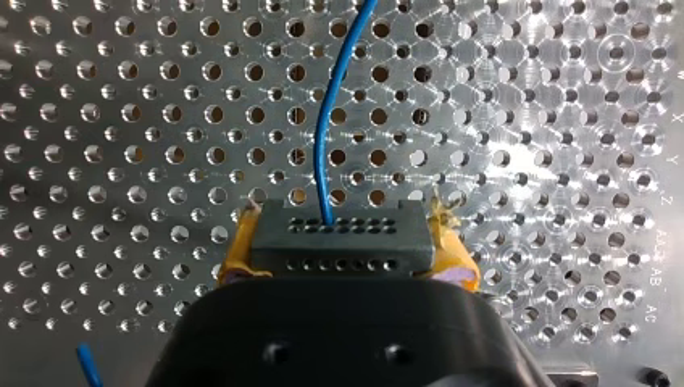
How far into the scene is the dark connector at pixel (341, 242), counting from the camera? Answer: About 0.113 metres.
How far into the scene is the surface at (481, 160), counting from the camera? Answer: About 0.241 metres.
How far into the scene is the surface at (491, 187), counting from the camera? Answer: About 0.246 metres.
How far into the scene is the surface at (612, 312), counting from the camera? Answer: About 0.265 metres.
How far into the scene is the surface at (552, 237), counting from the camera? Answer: About 0.253 metres.
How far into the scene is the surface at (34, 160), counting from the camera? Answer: About 0.244 metres.
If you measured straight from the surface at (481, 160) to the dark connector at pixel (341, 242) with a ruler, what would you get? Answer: About 0.148 metres, straight-line.
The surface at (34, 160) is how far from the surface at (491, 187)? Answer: Approximately 0.229 metres.
